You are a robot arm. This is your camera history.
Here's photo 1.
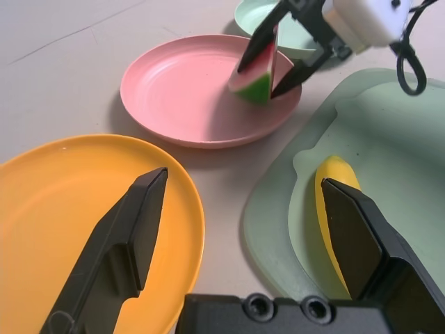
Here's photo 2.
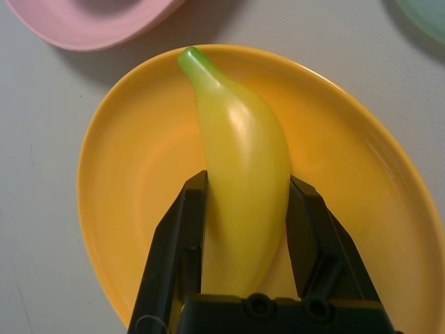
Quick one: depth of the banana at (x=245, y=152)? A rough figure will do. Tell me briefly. Looks like 10cm.
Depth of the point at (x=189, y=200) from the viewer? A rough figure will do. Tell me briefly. Close to 10cm.
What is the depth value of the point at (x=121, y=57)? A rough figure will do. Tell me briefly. Approximately 18cm.
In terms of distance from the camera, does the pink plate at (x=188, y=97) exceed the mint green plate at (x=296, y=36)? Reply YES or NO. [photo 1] NO
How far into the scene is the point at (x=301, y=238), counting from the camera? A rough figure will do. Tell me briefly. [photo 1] It's about 22cm away.
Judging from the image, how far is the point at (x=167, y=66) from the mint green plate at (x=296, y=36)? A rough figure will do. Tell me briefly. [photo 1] Approximately 19cm.
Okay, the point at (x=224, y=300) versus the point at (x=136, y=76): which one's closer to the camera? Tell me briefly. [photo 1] The point at (x=224, y=300), by the look of it.
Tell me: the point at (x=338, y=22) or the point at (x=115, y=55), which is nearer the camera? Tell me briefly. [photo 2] The point at (x=338, y=22) sits closer.
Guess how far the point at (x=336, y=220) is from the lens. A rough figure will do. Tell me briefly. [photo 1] Estimated at 11cm.
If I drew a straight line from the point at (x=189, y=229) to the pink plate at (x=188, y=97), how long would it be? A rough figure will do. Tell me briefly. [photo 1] It's about 17cm.
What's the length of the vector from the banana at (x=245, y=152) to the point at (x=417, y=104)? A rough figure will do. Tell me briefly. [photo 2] Around 7cm, point to point.
